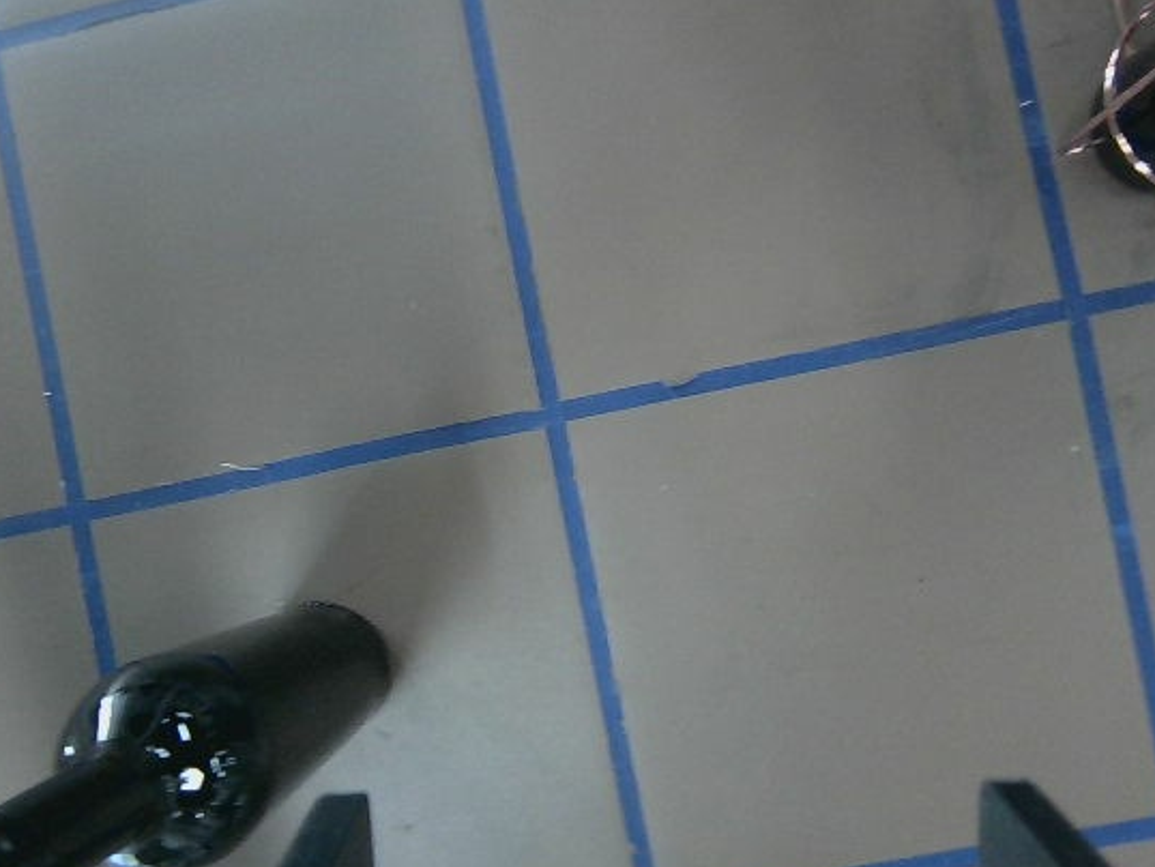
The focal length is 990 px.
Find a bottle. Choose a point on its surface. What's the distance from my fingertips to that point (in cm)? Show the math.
Where the fingertips would meet: pixel (670, 808), depth: about 16.0 cm
Bottle: pixel (200, 732), depth: about 31.9 cm
Forward = object depth - fingertip depth = 31.9 - 16.0 = 15.9 cm
Right of the fingertips: about -14.0 cm
Down from the fingertips: about 3.6 cm
Straight-line distance = sqrt(forward^2 + right^2 + down^2) = sqrt(15.9^2 + (-14.0)^2 + 3.6^2) = 21.5 cm
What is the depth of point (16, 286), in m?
0.489
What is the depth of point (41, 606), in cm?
48.9
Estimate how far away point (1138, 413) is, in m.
0.448
